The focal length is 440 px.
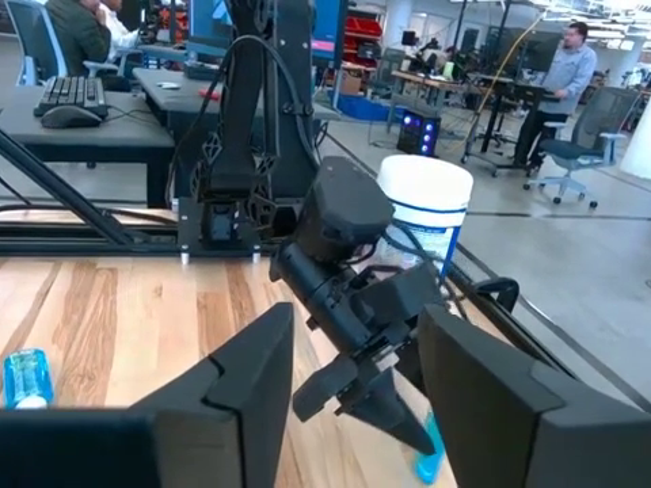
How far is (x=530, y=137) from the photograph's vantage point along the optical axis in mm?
4775

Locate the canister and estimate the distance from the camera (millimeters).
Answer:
(423,204), 475 millimeters

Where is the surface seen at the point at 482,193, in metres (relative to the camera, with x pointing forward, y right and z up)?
(4.320, 1.518, 0.493)

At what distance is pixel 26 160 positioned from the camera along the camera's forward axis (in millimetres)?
545

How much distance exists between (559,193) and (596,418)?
5.021m

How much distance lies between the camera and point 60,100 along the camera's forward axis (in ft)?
3.363

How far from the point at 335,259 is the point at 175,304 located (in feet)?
0.947

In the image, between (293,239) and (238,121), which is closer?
(293,239)

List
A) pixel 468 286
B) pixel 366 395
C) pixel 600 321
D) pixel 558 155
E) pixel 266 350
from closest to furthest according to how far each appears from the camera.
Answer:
pixel 266 350 < pixel 366 395 < pixel 468 286 < pixel 600 321 < pixel 558 155

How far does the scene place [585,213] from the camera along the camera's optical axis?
422.4cm

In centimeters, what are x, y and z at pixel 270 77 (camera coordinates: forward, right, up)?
(41.4, -5.2, 15.6)

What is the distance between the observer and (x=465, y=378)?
0.079 metres

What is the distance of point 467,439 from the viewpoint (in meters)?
0.079

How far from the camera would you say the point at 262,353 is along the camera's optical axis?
77 mm

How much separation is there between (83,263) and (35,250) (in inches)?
2.66

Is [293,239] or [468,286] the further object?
[468,286]

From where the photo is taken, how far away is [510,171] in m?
5.231

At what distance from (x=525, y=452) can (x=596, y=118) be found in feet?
16.551
